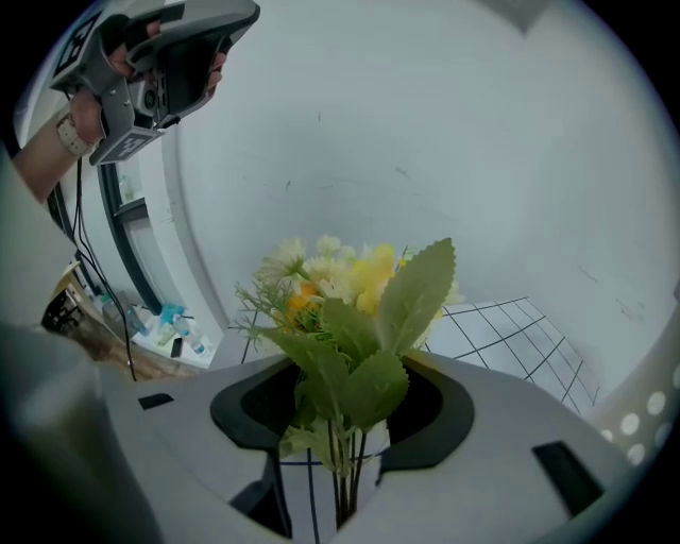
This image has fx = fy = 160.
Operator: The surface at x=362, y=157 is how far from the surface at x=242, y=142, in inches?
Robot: 10.2 inches
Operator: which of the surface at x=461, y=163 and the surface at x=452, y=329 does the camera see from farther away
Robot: the surface at x=452, y=329
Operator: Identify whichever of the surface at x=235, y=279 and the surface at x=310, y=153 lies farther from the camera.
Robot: the surface at x=235, y=279
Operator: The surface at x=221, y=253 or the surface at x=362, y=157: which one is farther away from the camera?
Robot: the surface at x=221, y=253
